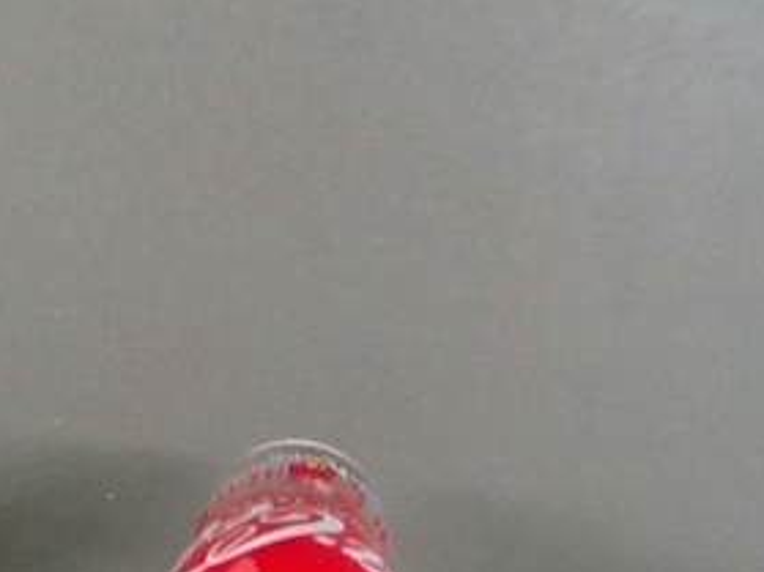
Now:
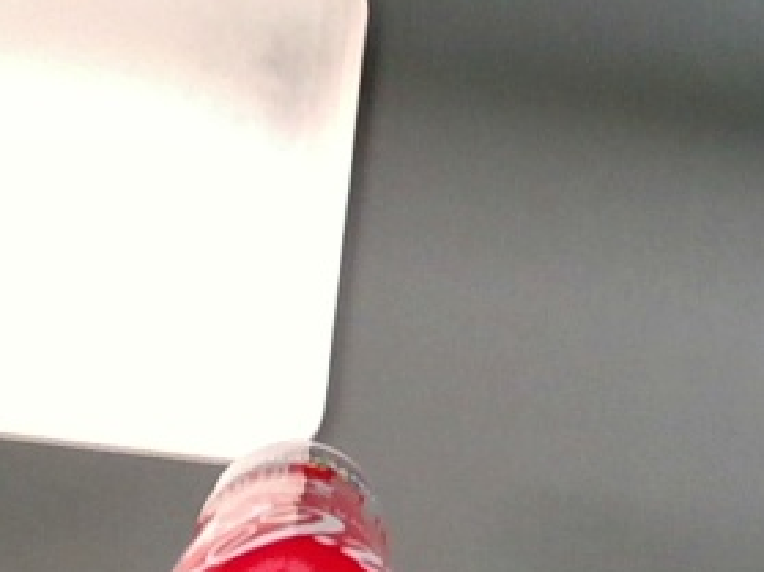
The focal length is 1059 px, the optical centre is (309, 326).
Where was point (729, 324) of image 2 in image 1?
out of view
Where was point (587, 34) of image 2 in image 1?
out of view
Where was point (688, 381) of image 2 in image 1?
out of view
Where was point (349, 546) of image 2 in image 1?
moved
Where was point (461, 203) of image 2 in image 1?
out of view
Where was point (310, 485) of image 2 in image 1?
moved
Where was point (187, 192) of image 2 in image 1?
out of view
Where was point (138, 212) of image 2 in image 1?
out of view
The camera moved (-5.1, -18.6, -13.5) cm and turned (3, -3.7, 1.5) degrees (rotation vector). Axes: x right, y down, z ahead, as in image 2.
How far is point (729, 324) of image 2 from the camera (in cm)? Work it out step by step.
In image 1: out of view, so can't triangulate
Depth: about 55.3 cm
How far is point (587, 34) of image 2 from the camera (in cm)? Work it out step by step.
In image 1: out of view, so can't triangulate
Depth: about 54.1 cm
